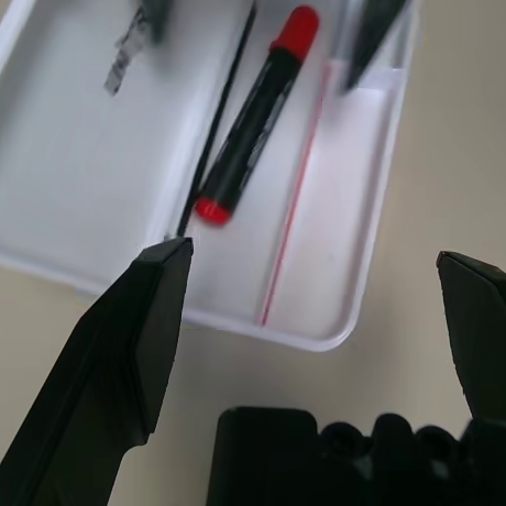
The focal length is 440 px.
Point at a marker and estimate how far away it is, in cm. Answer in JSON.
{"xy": [229, 175], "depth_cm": 19.0}
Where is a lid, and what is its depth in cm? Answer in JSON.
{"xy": [95, 409], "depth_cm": 7.4}
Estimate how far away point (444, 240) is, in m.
0.191
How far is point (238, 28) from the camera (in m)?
0.219
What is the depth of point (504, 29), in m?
0.222
